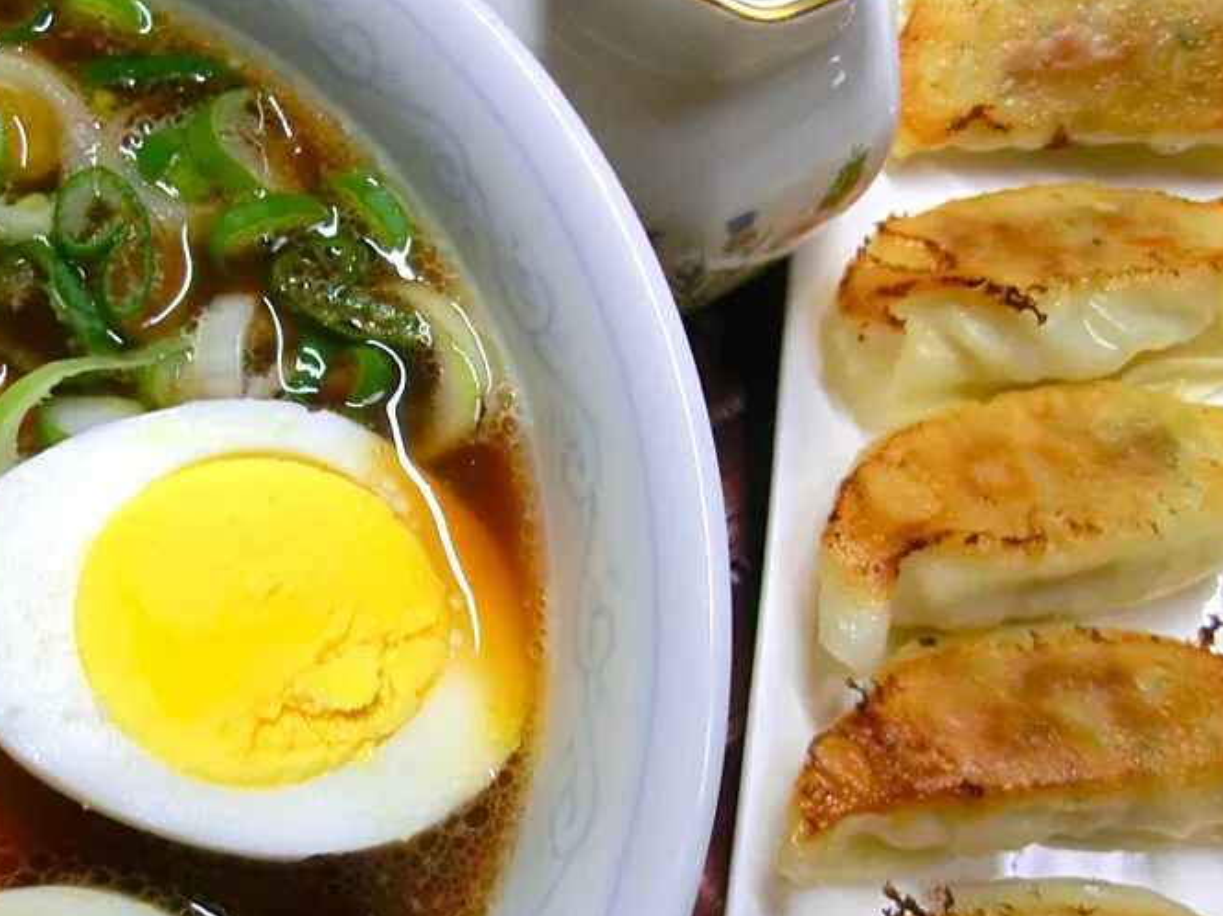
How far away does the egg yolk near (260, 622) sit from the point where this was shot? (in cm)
20.9 cm
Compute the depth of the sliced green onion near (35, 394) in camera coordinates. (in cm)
22.2 cm
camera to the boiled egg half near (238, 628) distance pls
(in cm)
20.8 cm
